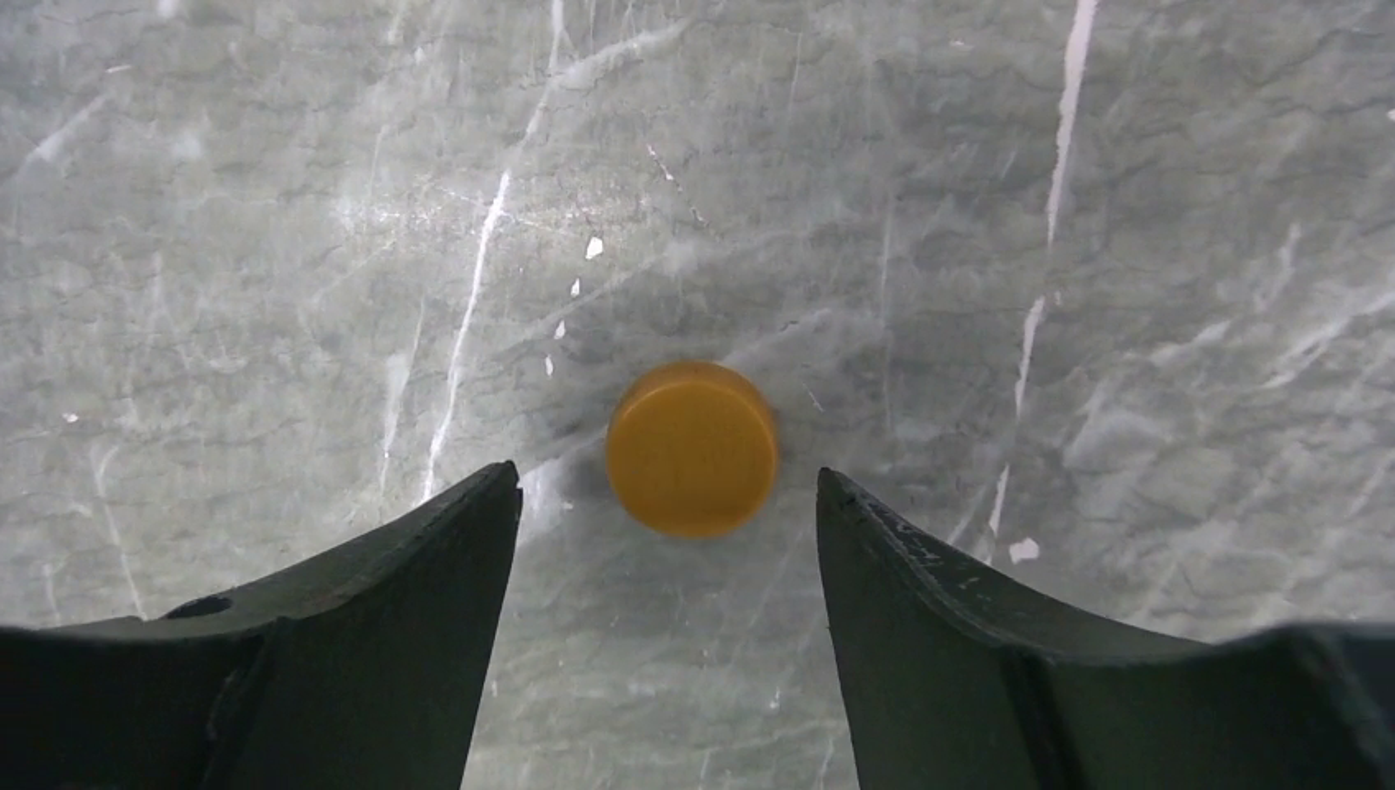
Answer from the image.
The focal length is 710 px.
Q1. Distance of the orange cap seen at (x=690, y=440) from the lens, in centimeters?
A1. About 16.0 cm

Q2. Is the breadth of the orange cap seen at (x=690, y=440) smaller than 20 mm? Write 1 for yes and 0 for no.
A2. 0

